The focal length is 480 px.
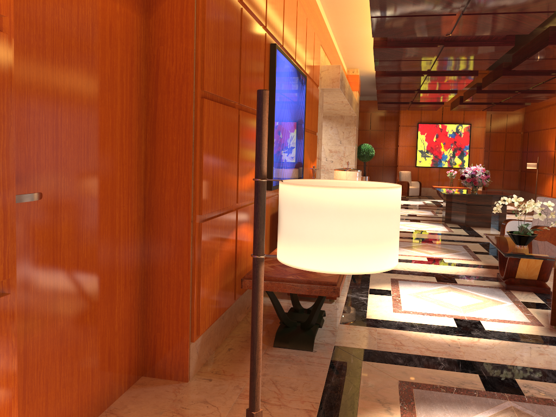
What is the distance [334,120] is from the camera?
15.0 metres

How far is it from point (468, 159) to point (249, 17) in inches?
651

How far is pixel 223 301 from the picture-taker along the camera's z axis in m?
3.63

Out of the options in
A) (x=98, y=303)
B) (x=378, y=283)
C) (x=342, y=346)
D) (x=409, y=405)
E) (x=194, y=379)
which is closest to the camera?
(x=98, y=303)

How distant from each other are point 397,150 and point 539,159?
5.65 metres

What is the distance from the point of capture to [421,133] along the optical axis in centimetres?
1896

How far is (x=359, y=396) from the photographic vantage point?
3.01 meters

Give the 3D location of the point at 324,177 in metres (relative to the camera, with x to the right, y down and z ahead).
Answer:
(1.47, -0.38, 15.21)

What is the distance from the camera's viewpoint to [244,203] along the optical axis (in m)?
4.15

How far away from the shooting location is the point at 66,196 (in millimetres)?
2344

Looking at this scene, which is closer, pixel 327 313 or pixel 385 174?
pixel 327 313

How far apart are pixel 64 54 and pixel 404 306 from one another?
3895 mm

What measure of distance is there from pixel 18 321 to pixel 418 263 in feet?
18.9

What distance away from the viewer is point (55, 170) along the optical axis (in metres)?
2.25

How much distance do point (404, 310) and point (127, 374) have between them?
2789 mm

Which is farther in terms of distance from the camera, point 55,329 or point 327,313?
point 327,313

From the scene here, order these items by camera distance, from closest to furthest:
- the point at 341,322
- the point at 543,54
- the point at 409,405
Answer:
the point at 409,405, the point at 341,322, the point at 543,54

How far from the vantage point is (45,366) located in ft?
7.38

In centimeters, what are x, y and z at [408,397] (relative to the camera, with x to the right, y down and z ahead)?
(82, 131, 302)

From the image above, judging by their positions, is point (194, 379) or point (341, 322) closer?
point (194, 379)

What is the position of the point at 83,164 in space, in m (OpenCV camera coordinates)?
(-1.00, -0.13, 2.47)

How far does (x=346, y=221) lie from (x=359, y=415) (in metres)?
2.17

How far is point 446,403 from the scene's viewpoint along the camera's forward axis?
2.96 metres
